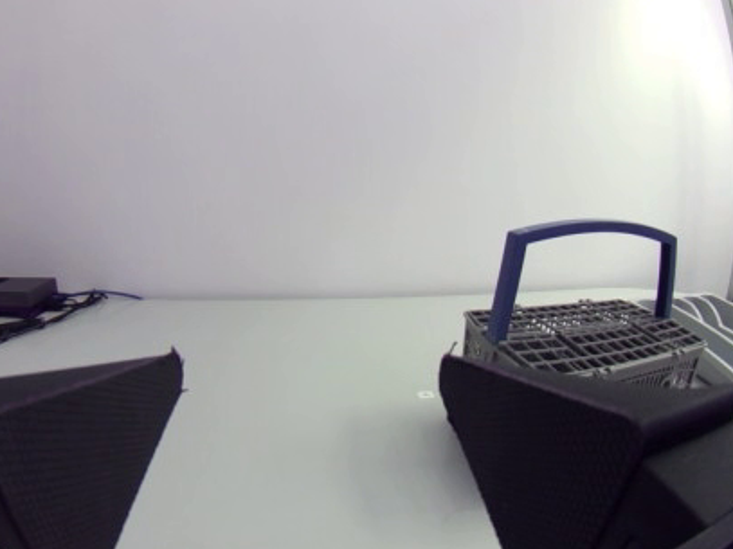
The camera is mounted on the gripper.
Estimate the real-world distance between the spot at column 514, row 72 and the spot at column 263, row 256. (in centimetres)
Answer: 66 cm.
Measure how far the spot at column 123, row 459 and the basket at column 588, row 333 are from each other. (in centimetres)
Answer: 36 cm.
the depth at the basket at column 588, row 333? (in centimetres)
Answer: 33 cm.
